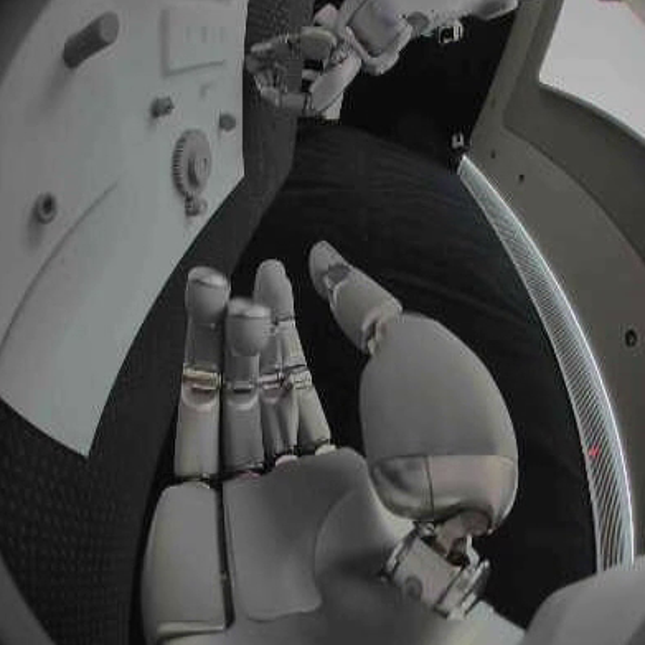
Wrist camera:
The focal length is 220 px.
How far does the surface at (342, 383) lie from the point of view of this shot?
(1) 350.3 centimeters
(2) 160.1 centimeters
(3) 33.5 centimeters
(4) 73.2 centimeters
(4) 73.2 centimeters
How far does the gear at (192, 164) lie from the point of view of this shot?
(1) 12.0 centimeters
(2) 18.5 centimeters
(2) 18.5 centimeters
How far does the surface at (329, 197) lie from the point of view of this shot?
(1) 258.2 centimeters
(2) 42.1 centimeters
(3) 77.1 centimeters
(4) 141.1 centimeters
(4) 141.1 centimeters
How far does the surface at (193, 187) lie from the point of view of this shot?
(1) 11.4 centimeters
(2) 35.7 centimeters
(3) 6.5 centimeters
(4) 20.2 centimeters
(4) 20.2 centimeters
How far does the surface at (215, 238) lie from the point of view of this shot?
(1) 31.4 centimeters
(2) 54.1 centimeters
(1) 31.4 centimeters
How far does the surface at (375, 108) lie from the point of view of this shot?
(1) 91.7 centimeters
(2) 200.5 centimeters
(2) 200.5 centimeters
